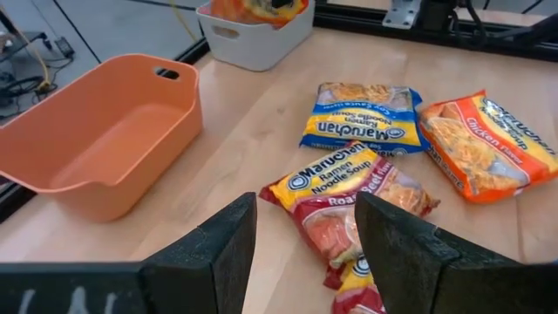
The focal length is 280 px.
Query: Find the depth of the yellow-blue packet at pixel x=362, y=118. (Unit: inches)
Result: 13.0 inches
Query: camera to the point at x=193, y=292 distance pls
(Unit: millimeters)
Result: 50 millimeters
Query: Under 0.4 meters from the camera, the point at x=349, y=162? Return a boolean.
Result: True
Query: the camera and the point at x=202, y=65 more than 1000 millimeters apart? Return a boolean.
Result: False
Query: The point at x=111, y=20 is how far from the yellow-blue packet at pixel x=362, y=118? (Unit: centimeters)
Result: 337.4 centimeters
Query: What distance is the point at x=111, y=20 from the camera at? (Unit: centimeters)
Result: 282.8 centimeters
